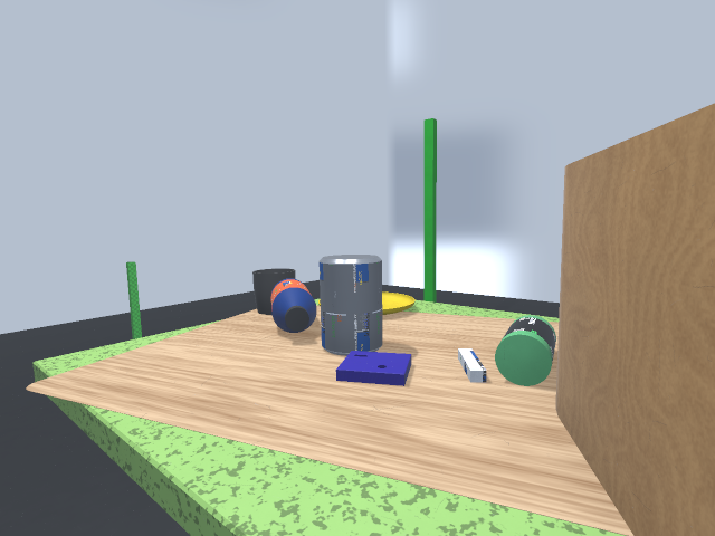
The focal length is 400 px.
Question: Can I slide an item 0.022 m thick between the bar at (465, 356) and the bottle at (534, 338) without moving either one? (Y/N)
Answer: N.

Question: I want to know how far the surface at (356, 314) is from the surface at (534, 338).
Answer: ~0.182 m.

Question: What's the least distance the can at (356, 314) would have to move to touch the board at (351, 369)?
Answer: ~0.011 m.

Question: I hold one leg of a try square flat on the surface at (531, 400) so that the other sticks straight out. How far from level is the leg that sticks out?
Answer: ~90°.

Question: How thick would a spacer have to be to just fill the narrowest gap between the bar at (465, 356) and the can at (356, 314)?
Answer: ~0.088 m.

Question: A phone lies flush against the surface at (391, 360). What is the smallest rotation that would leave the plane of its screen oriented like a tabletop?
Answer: ~0°.

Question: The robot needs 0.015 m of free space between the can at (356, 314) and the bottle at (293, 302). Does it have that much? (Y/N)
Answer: Y.

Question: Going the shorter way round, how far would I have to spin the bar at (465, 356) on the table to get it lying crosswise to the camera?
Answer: ~86°.

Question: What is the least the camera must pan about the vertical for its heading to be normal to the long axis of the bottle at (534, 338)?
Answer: ~61°.

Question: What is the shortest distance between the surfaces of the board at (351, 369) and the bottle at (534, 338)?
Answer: ~0.081 m.

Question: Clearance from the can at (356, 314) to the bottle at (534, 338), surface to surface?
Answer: ~0.135 m.

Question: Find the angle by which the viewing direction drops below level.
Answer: ~7°.

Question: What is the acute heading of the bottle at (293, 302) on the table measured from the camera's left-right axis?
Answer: ~77°.

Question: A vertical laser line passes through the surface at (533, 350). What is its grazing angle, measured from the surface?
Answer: ~0°.

